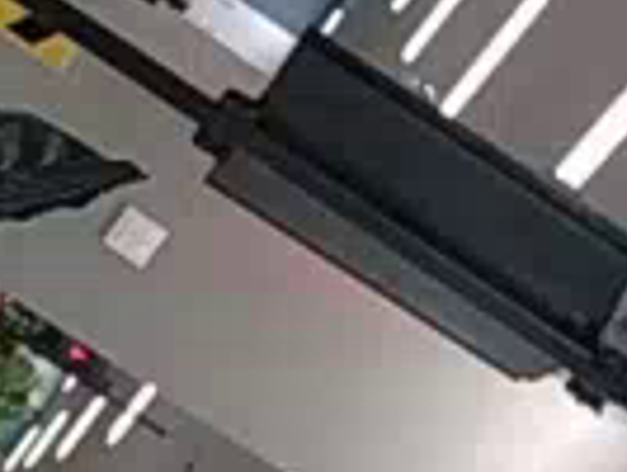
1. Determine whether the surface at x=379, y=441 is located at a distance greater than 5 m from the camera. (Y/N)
N
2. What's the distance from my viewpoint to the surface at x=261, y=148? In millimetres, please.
~1619 mm
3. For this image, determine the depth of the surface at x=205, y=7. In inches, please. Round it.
~460 in
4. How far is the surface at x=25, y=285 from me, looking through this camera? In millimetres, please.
~2503 mm
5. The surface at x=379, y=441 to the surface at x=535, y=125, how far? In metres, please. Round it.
~2.81 m
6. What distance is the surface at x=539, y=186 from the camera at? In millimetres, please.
~1804 mm
